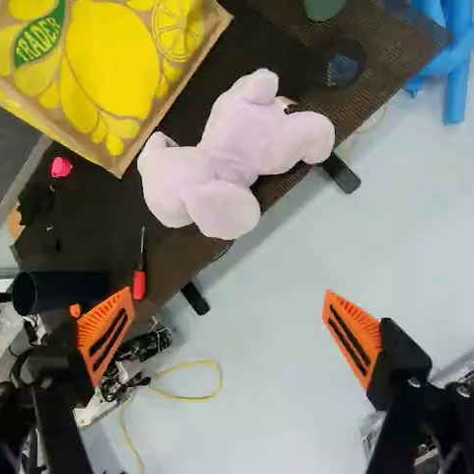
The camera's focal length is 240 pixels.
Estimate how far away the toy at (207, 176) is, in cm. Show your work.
Real size ≈ 26.3 cm
Edges: (160, 222), (287, 101)
Size in pixels = √((287 - 160)² + (222 - 101)²) = 175 px
Distance from the camera = focal length · real size / size in pixels = 240 · 26.3 / 175 = 36.1 cm
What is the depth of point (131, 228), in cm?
56.5
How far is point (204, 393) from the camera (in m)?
1.16
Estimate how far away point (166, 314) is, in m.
1.26
